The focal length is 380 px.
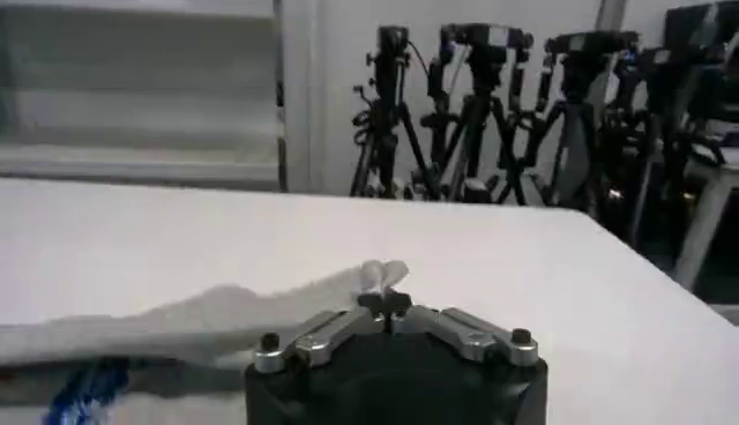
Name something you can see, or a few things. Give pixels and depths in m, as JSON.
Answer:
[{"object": "shirt", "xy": [173, 318], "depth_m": 0.266}]

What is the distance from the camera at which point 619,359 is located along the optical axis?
0.885ft

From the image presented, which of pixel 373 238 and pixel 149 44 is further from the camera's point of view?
pixel 149 44

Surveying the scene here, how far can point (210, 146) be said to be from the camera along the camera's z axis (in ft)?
3.658

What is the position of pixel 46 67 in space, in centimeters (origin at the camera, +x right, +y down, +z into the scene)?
(-101.0, -47.0, 116.9)

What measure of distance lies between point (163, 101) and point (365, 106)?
67.3 cm

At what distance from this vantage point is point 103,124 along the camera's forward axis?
1.232 metres

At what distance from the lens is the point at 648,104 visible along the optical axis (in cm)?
112.8

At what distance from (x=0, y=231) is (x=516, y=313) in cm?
53.4

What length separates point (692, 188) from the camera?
3.531ft

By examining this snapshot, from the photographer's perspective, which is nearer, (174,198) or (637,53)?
(174,198)

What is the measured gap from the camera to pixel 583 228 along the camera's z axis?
49.1cm

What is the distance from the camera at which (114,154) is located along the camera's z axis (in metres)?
0.997

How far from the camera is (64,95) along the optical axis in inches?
47.18

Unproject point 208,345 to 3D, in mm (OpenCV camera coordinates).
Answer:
(-107, 81, 247)

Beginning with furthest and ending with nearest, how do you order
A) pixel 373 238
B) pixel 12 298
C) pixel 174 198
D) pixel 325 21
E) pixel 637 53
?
pixel 325 21
pixel 637 53
pixel 174 198
pixel 373 238
pixel 12 298

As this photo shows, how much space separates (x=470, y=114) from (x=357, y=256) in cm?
78.2

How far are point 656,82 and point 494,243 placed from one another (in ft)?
3.436
